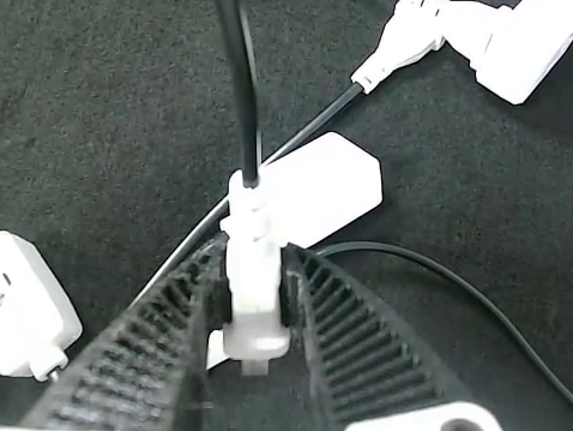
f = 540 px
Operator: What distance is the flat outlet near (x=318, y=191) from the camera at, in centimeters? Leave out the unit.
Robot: 18.4
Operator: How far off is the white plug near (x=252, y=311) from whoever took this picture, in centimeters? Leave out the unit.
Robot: 12.8
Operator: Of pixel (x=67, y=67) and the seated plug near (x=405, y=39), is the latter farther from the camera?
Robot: No
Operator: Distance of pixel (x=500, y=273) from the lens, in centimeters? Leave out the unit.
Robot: 18.8
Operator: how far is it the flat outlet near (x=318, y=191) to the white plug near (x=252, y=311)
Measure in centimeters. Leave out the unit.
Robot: 6.6
